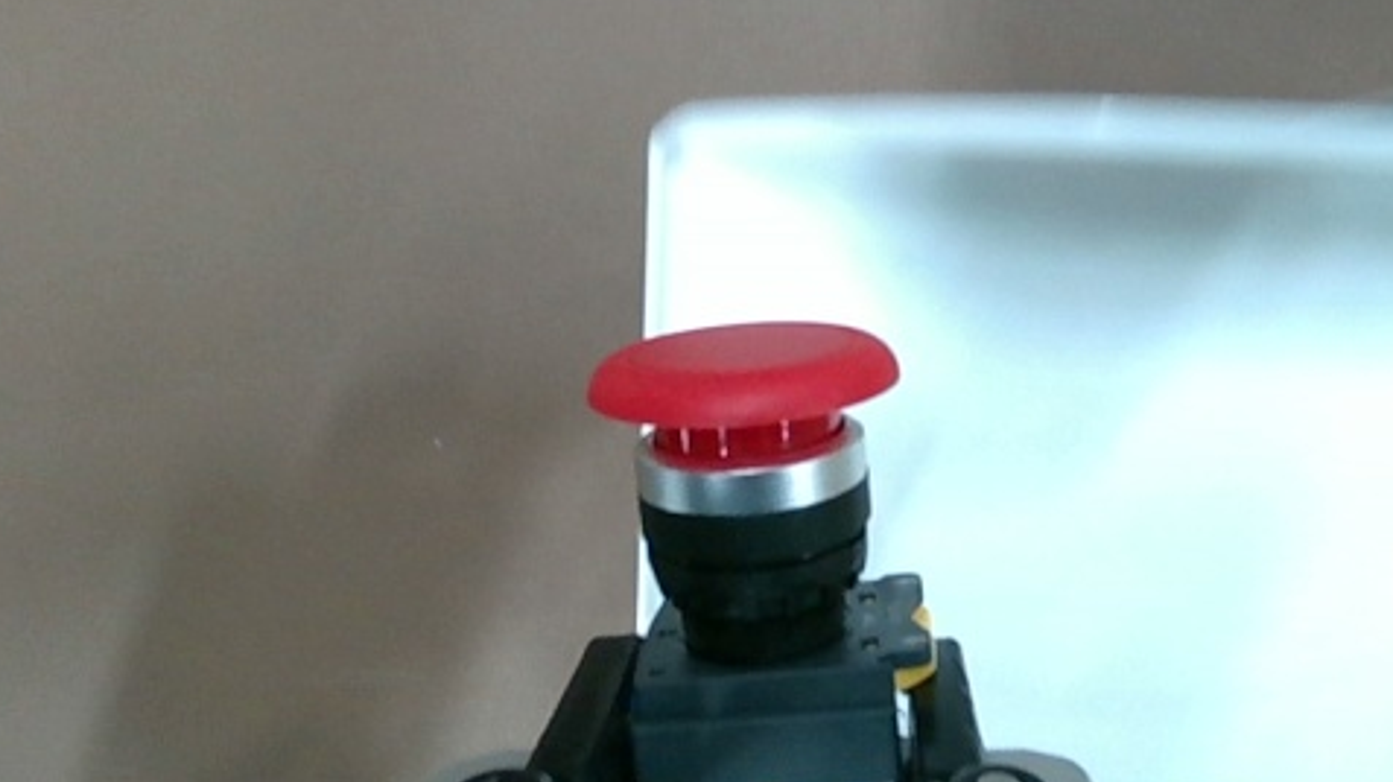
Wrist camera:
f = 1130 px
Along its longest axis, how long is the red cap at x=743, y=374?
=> ~1.5 inches
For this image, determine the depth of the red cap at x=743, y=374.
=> ~5.5 inches
